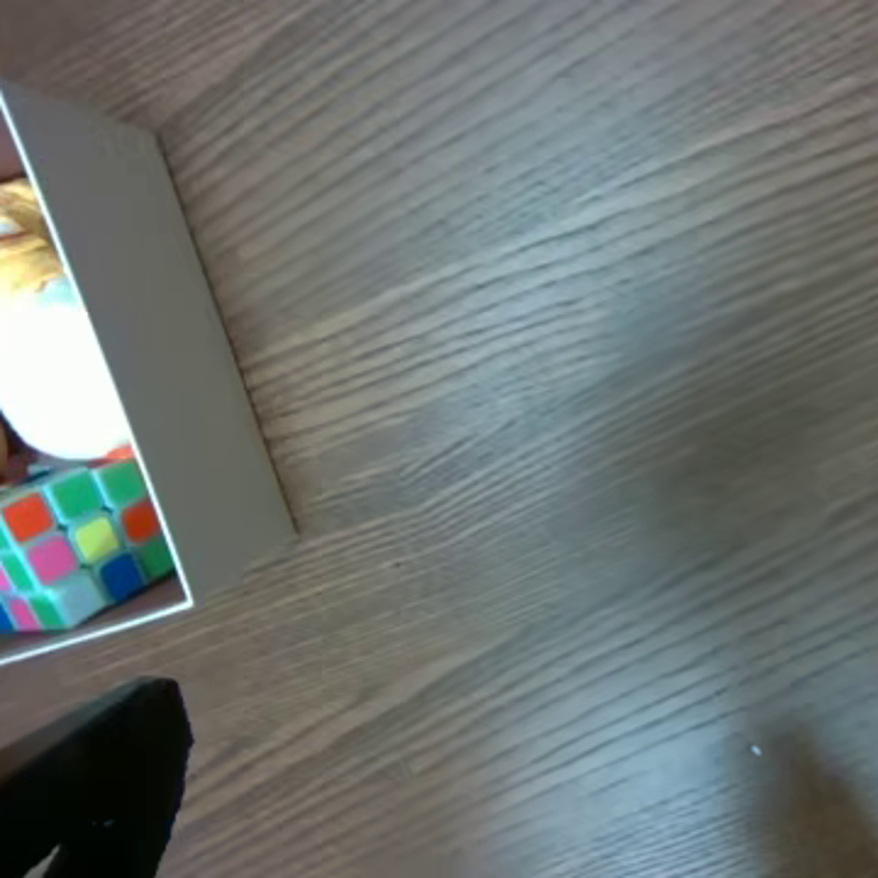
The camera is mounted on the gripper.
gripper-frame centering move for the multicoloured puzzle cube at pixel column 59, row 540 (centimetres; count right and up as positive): -19.4, -9.5
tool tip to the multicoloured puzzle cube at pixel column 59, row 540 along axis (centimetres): 19.2
